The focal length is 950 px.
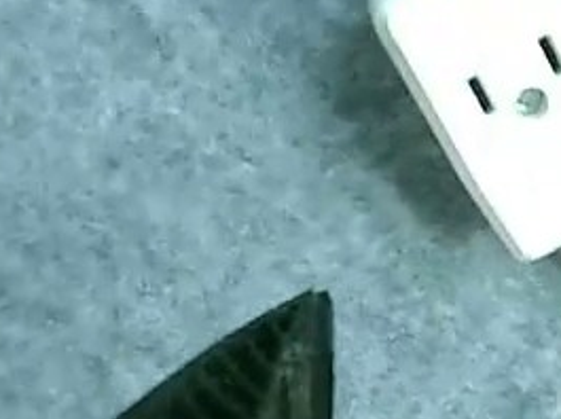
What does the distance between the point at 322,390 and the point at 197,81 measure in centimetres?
6.5

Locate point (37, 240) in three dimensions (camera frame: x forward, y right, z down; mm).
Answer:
(171, -41, 5)

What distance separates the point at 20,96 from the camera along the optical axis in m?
0.165

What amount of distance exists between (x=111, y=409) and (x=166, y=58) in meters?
0.064

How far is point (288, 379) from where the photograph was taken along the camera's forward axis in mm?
110

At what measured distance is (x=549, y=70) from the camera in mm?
136

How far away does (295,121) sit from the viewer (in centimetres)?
16.2

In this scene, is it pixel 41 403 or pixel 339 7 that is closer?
pixel 339 7

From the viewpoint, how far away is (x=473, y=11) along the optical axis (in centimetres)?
13.3

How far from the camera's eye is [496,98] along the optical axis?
0.450 feet

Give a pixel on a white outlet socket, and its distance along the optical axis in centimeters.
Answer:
(515, 85), 13.6 centimeters

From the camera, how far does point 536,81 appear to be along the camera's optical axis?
0.136 m

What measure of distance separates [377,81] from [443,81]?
0.081 ft

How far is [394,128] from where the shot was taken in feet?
0.531

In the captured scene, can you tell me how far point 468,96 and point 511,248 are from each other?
0.090 feet

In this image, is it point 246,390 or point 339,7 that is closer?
point 246,390

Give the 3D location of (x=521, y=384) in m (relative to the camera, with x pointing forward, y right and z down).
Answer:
(0.173, 0.044, 0.032)
